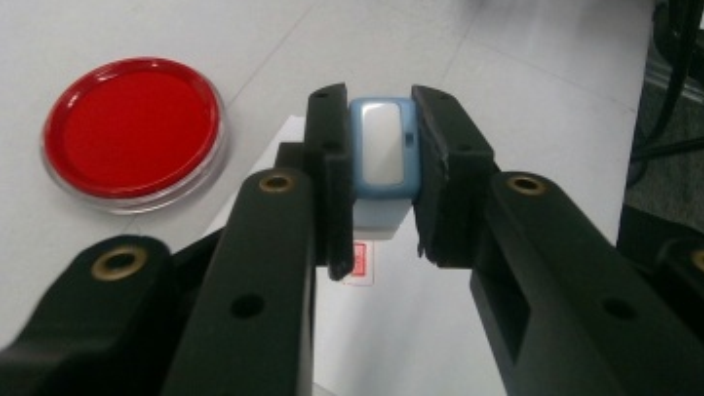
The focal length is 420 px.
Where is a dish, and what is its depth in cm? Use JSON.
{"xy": [131, 129], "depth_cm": 19.0}
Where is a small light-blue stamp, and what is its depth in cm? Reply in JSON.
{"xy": [383, 149], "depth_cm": 10.3}
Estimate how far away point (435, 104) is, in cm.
10.6
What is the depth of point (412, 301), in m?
0.174
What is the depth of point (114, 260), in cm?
6.2
